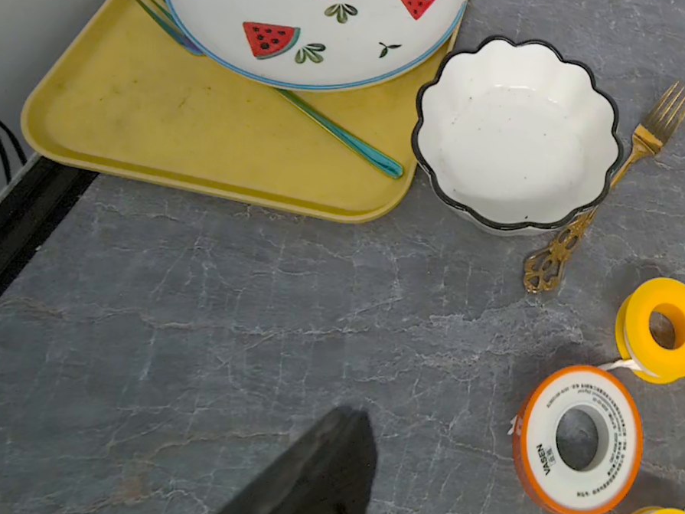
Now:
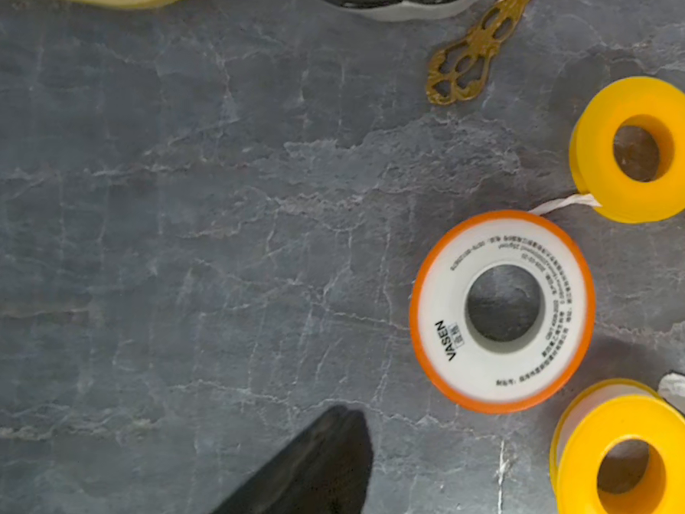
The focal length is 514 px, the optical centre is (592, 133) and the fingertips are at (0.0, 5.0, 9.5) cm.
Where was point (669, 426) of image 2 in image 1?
out of view
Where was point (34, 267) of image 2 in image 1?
[258, 399]
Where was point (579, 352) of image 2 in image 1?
[632, 474]
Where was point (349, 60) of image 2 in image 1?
[474, 261]
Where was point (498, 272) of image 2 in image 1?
[572, 414]
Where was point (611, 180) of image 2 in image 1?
[648, 348]
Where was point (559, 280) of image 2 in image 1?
[617, 418]
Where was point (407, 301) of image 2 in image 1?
[510, 433]
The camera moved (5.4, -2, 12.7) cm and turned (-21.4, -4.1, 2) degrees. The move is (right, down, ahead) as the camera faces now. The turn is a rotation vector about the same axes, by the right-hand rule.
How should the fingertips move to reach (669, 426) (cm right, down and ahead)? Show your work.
Same point in image 1: out of view, so can't triangulate
Depth: about 20.2 cm
Right of the camera: about 3.0 cm
Down from the camera: about 10.7 cm
From the fingertips = (right, down, depth) - fingertips = (3.0, 10.7, 20.2) - (0.0, 5.0, 9.5) = (3.0, 5.7, 10.7) cm
Between the fingers? no
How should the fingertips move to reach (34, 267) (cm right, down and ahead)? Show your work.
Same point in image 1: (258, 399)
Lens distortion: small
Corrected for the turn = (258, 399) rotated by (21.4, 4.1, -2) degrees = (345, 190)
Parallax in x = 345 - 34 = 311 px
Pixels from centre = 345 - 592 = -247 px
Depth = (focal length * move right - pixels from centre * move ahead) / parallax = (514 * 5.4 - (-247) * 12.7) / 311 = (2775.6 - (-3136.9)) / 311 = 5912.5 / 311 = 19.0 cm
Right of the camera: about -20.7 cm
Down from the camera: about 4.6 cm
From the fingertips = (right, down, depth) - fingertips = (-20.7, 4.6, 19.0) - (0.0, 5.0, 9.5) = (-20.7, -0.4, 9.5) cm
Between the fingers? no
